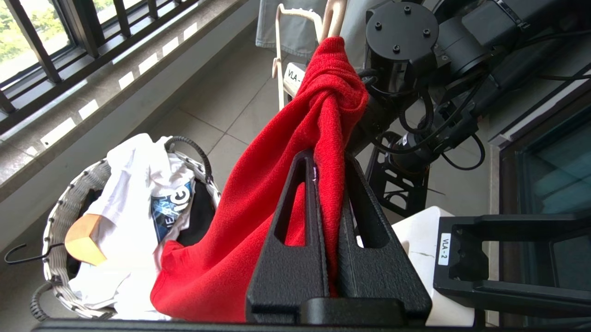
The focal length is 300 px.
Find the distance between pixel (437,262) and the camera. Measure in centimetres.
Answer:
33.9
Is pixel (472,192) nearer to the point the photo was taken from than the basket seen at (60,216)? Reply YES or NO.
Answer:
NO.
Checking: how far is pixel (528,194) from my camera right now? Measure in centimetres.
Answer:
138.0
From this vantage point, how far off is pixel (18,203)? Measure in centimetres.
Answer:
73.5
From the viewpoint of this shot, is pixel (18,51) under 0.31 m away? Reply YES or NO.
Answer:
NO.
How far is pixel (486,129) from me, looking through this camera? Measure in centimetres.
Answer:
160.0
